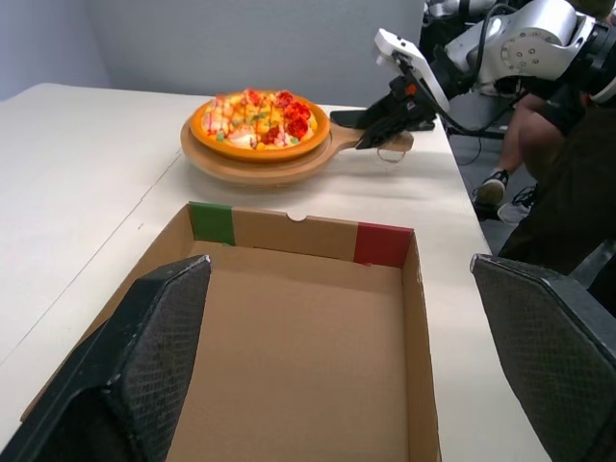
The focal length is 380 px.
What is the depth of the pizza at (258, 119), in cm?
45.0
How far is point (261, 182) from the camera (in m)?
0.406
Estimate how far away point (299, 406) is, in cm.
25.1
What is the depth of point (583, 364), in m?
0.062
